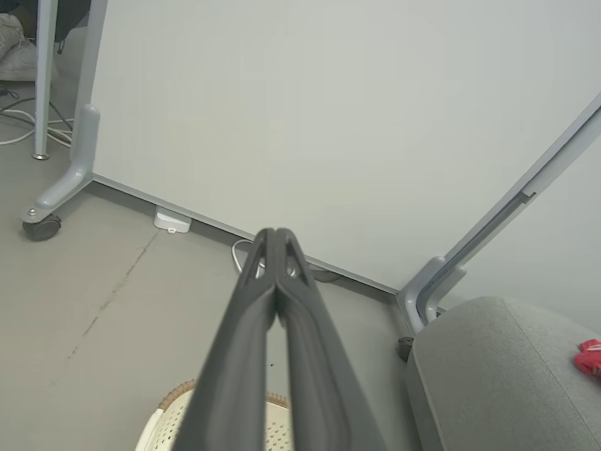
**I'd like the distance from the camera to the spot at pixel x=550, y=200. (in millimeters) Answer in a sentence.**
Looking through the camera, the spot at pixel x=550, y=200 is about 781 millimeters away.

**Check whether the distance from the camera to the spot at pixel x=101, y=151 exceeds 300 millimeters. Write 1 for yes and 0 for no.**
1

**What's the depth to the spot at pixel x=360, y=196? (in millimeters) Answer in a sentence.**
The spot at pixel x=360, y=196 lies at roughly 769 millimeters from the camera.

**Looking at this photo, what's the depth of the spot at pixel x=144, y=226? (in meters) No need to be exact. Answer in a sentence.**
The spot at pixel x=144, y=226 appears at a camera distance of 0.78 meters.

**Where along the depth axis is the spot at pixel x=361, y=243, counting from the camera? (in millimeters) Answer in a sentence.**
Measured from the camera, the spot at pixel x=361, y=243 is 853 millimeters away.

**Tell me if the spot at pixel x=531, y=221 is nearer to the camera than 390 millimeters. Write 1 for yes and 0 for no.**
0

